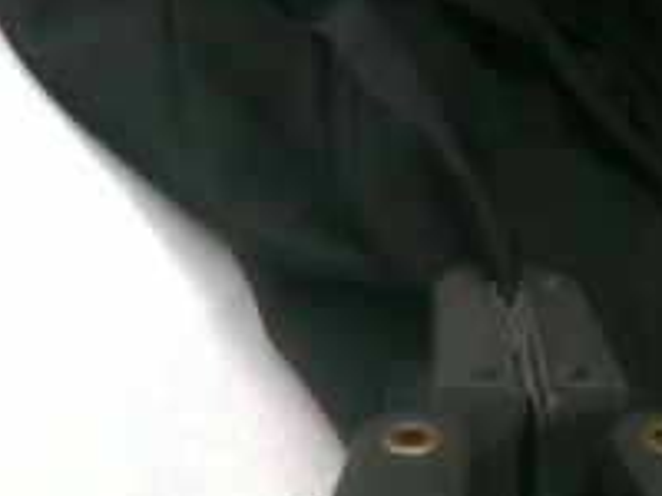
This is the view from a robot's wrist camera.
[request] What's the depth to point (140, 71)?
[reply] 183 millimeters
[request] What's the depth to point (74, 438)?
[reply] 138 millimeters
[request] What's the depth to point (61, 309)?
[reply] 152 millimeters
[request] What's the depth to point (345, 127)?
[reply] 170 millimeters
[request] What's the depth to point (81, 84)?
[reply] 180 millimeters
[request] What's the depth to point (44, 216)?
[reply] 164 millimeters
